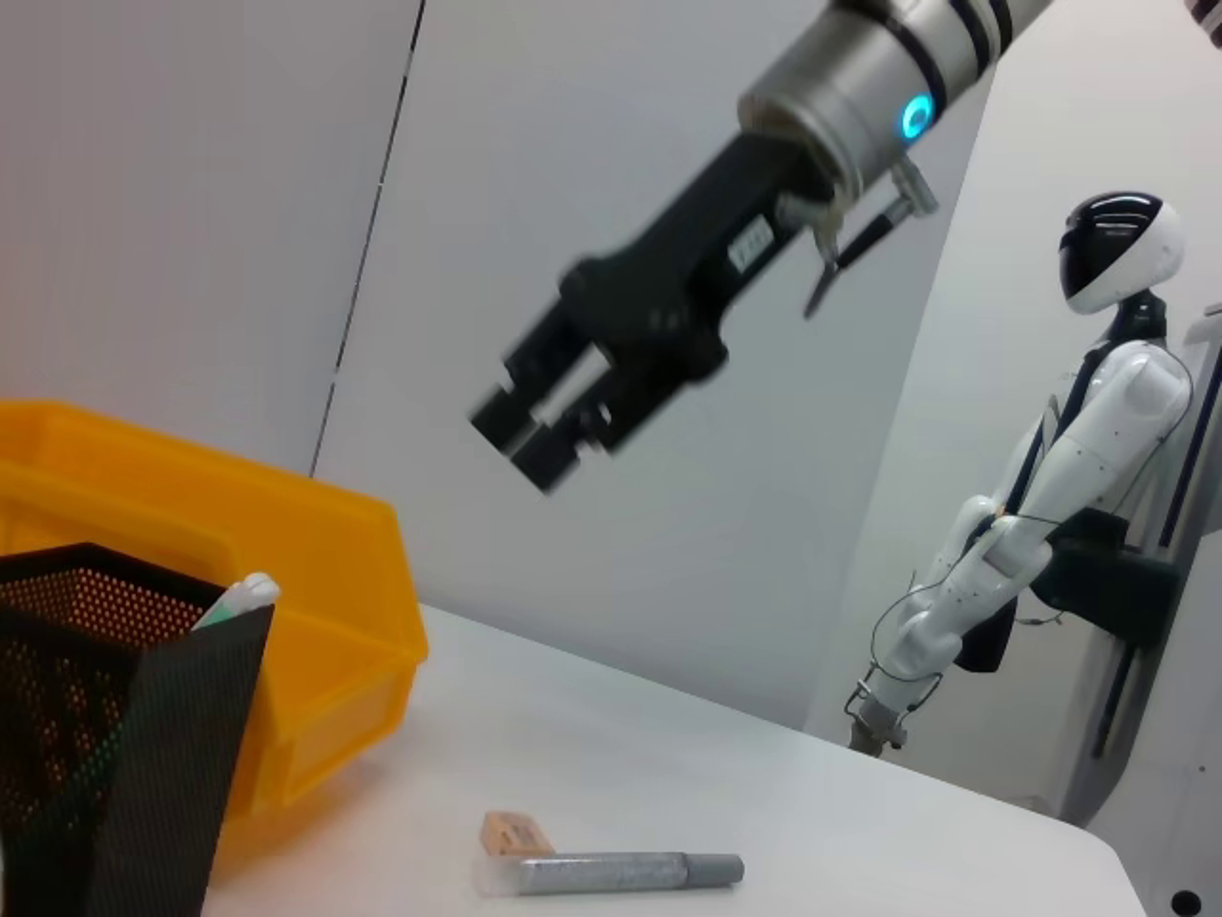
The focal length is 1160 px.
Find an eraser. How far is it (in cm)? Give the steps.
Position in the image: (518, 833)
Edge pixels: (480, 833), (543, 833)
Apparent size = 543 - 480 = 63 px
Actual size: about 2.7 cm
Depth = focal length * actual size / apparent size = 1160 * 2.7 / 63 = 49.7 cm
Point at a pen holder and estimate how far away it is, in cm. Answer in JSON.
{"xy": [115, 726], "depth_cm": 30.8}
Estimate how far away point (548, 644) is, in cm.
85.1
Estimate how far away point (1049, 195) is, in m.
2.305
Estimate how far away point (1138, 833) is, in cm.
191.1
